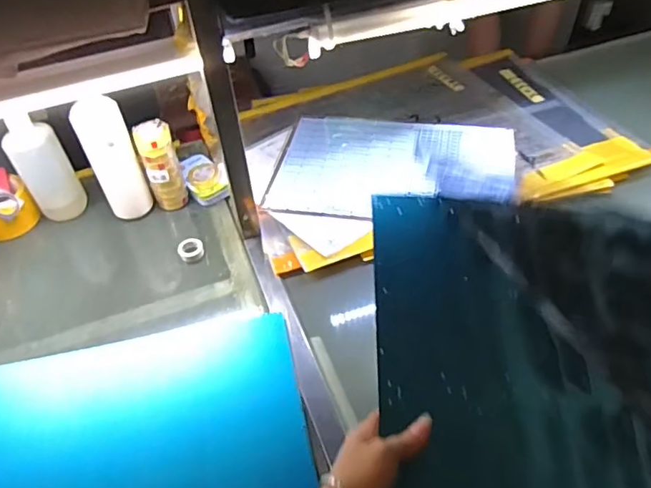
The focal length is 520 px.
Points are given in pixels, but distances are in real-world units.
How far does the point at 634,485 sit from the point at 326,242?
0.456 m

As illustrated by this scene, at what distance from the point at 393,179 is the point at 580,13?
1743 millimetres

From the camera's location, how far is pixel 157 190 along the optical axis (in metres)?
0.809

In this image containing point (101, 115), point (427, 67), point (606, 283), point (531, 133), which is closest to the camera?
point (606, 283)

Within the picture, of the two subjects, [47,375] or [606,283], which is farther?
[47,375]

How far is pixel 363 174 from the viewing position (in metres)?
0.850

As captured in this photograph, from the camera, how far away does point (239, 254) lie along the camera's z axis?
757 millimetres

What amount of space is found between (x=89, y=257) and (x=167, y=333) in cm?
23.7

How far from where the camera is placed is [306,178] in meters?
0.856

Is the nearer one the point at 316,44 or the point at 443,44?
the point at 316,44

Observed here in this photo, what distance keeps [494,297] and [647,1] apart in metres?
1.986

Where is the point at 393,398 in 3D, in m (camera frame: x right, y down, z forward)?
(0.062, 0.140, 0.465)

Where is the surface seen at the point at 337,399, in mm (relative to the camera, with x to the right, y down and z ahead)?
(13, 178, 583)

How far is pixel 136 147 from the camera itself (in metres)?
0.762

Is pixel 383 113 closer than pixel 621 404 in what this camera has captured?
No

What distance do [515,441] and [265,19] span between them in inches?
19.82

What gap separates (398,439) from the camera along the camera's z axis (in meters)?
0.430

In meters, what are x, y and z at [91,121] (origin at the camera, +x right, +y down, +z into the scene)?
(-0.319, -0.165, 0.721)

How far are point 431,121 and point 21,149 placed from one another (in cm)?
66.5

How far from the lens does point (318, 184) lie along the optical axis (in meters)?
0.842

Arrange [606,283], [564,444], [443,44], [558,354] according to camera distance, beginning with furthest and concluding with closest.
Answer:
[443,44] > [558,354] > [564,444] > [606,283]

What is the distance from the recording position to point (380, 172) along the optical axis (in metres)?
0.849

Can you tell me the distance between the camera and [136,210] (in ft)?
2.645
